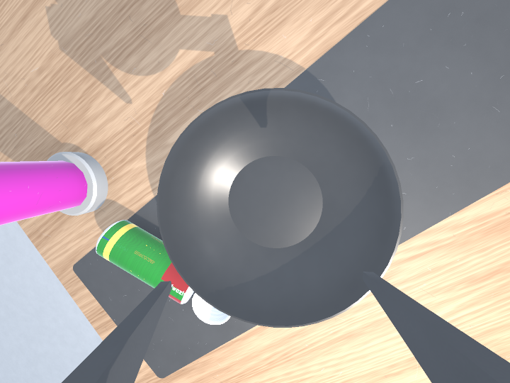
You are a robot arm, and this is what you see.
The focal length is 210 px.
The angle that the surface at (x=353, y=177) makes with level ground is 41 deg.
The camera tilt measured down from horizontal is 77 deg.
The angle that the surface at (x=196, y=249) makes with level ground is 54 deg.
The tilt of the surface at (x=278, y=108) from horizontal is 56 deg.
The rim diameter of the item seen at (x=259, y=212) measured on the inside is 23 cm.
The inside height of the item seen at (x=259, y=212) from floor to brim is 7 cm.
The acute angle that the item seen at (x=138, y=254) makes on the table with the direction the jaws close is 29 deg.
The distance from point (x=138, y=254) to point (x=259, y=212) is 16 cm.
